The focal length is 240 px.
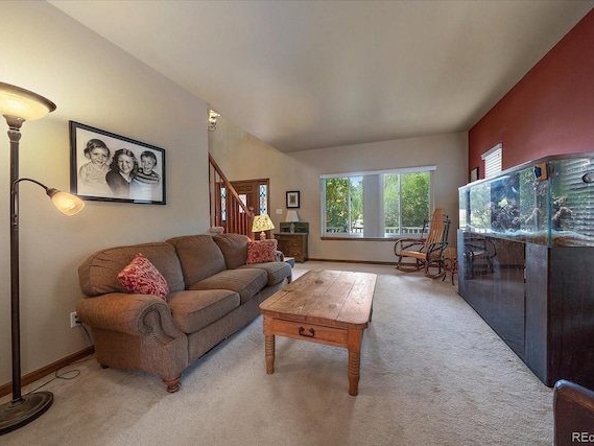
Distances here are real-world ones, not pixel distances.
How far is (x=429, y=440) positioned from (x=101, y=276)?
221cm

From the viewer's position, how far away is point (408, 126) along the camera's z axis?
4.12 m

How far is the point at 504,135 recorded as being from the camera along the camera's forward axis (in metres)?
3.04

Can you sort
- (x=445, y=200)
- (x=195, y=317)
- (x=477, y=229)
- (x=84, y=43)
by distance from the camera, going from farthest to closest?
(x=445, y=200), (x=477, y=229), (x=84, y=43), (x=195, y=317)

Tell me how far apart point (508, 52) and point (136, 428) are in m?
4.02

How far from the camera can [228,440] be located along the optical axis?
116 cm

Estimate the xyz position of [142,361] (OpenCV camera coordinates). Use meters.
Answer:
(-0.98, 0.89, 1.55)

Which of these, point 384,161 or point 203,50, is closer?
point 203,50

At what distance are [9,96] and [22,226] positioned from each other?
2.85ft

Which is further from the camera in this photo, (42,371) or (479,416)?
(42,371)

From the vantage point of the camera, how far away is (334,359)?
1.78 metres

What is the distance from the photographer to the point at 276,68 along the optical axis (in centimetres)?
248

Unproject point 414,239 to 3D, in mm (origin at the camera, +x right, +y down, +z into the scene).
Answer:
(2371, 331, 4602)

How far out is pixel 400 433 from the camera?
3.75 ft

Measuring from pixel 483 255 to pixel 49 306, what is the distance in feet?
12.3

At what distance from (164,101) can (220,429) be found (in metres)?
2.99

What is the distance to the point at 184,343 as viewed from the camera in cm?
159

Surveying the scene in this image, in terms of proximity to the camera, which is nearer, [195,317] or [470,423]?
[470,423]

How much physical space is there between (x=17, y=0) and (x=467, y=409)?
3734 millimetres

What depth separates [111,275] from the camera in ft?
5.78

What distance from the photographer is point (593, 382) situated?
1.33 metres

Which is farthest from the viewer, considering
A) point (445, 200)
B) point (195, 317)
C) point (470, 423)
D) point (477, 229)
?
point (445, 200)

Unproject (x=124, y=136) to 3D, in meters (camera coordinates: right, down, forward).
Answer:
(-1.59, -0.81, 2.26)
